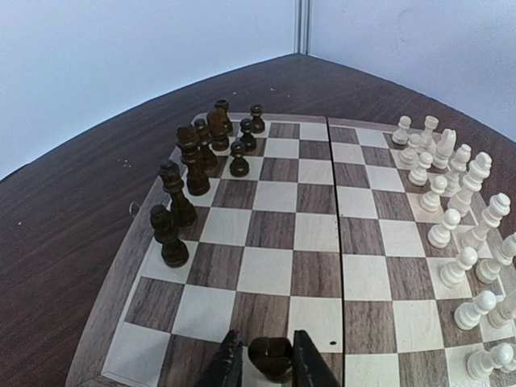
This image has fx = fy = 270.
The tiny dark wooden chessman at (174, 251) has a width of 1.3 cm.
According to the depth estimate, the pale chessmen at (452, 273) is 13.2 cm from the camera.
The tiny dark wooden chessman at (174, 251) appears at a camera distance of 14.7 cm.
